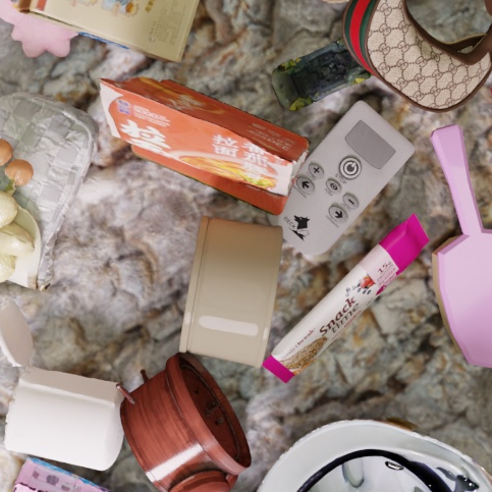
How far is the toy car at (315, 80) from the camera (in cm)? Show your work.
Opposite edges: (275, 94), (354, 59)
Physical size ≈ 8.4 cm
Size in pixels = √((354 − 275)² + (94 − 59)²) = 86 px
Focal length ≈ 930 px
Depth = focal length × physical size / size in pixels = 930 × 8.4 / 86 = 90.8 cm
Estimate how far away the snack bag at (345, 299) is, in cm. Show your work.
Opposite edges: (273, 374), (421, 225)
Physical size ≈ 19.7 cm
Size in pixels = √((421 − 273)² + (374 − 225)²) = 210 px
Depth = focal length × physical size / size in pixels = 930 × 19.7 / 210 = 87.2 cm
